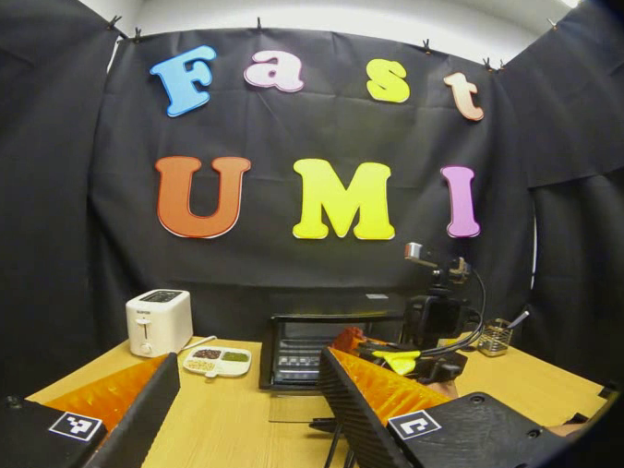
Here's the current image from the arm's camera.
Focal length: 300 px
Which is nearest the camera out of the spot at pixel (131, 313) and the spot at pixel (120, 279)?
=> spot at pixel (131, 313)
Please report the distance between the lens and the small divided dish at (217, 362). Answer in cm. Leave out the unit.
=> 59.3
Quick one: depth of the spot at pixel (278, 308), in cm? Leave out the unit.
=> 55.0
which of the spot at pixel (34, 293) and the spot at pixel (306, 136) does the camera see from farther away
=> spot at pixel (306, 136)
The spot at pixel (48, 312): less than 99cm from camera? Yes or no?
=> Yes.
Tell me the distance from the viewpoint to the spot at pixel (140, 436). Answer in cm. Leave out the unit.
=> 6.8
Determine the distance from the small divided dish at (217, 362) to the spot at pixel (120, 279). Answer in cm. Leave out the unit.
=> 50.5
